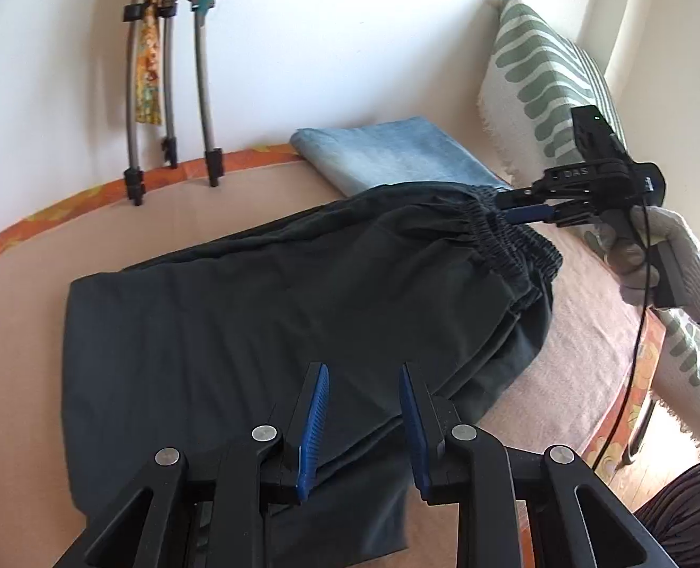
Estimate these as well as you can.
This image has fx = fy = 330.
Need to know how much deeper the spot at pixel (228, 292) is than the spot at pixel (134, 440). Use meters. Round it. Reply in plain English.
Just about 0.10 meters.
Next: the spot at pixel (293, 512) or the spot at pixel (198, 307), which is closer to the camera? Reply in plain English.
The spot at pixel (293, 512) sits closer.
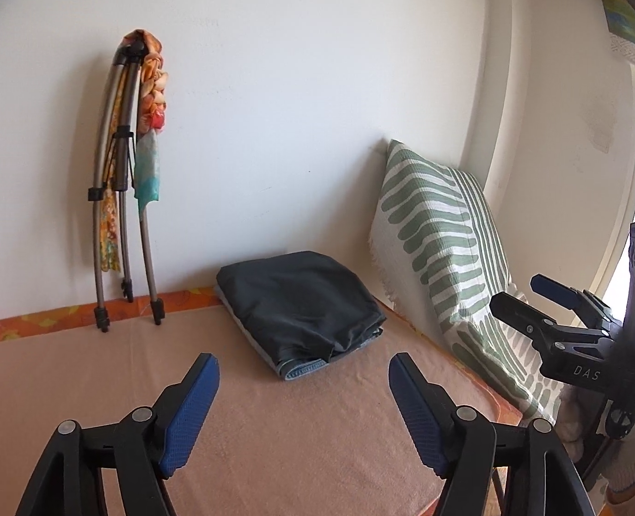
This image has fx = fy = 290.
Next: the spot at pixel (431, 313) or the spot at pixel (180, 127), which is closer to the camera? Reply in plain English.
The spot at pixel (180, 127) sits closer.
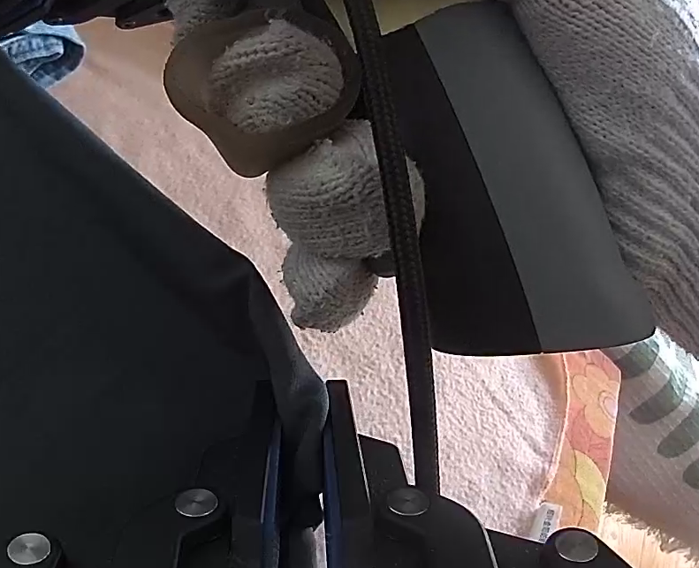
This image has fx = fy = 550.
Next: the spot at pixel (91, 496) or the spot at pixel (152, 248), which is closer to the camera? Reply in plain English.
The spot at pixel (91, 496) sits closer.
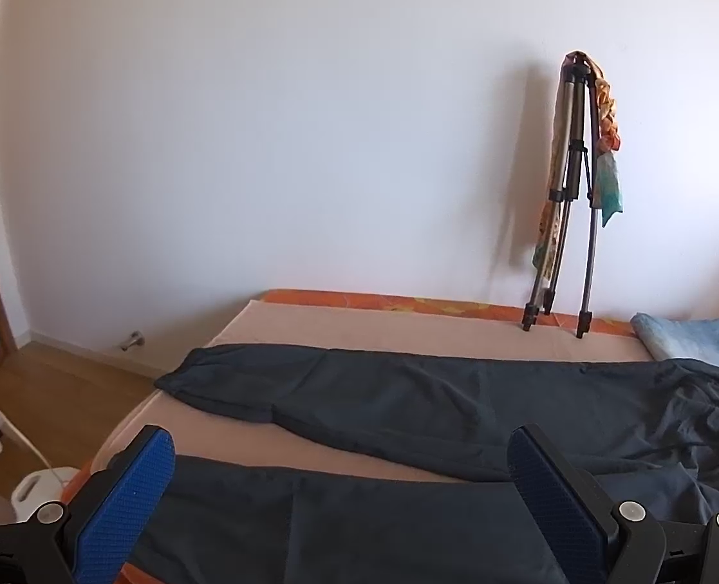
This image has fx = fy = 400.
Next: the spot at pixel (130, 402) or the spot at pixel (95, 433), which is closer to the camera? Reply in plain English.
The spot at pixel (95, 433) sits closer.
